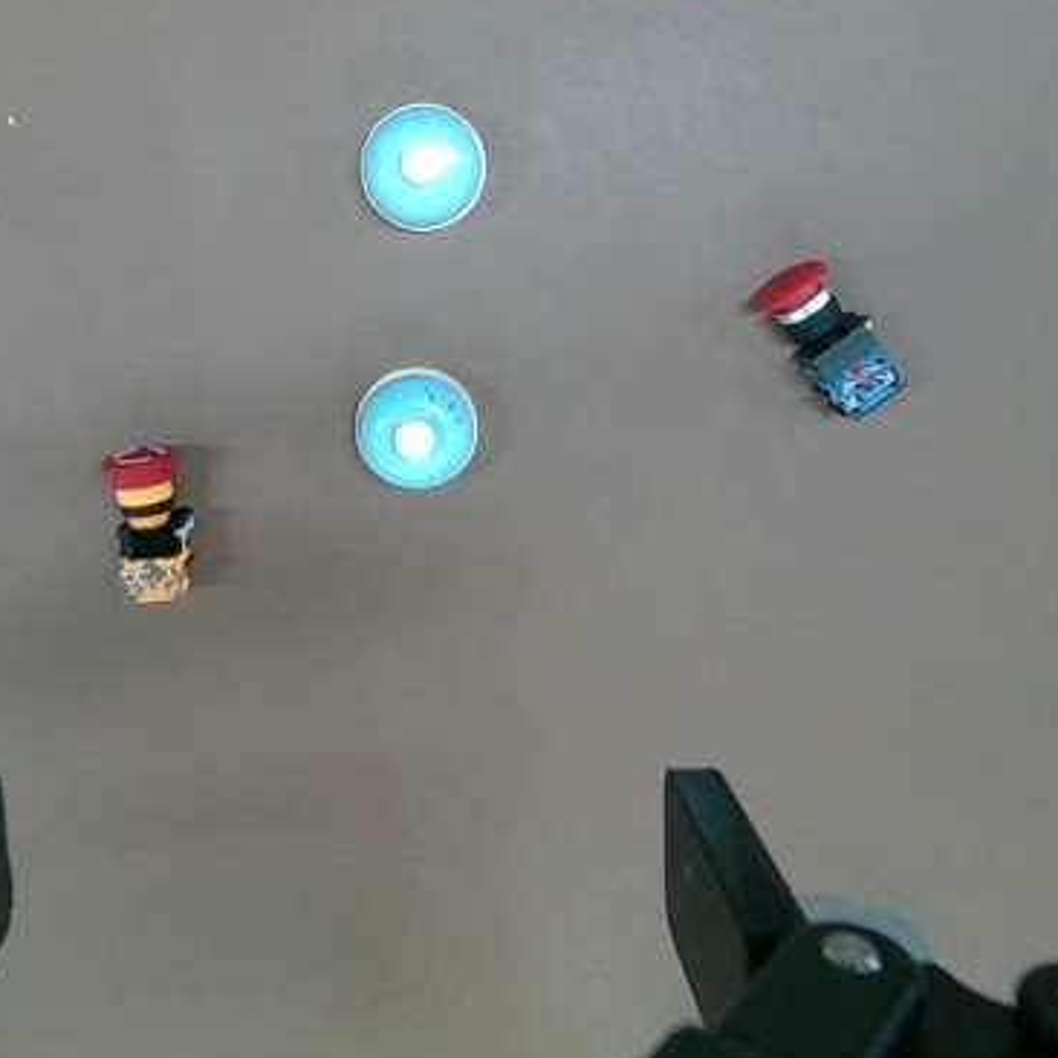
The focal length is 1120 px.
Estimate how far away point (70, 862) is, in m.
0.636
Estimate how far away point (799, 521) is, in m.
0.598
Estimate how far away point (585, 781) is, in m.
0.622
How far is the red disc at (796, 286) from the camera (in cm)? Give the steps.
Physical size ~ 3.6 cm
Edge pixels: (757, 306), (825, 272)
Apparent size = sqrt((825 - 757)**2 + (306 - 272)**2) = 76 px
Distance from the camera = focal length * physical size / apparent size = 1120 * 3.6 / 76 = 53.1 cm
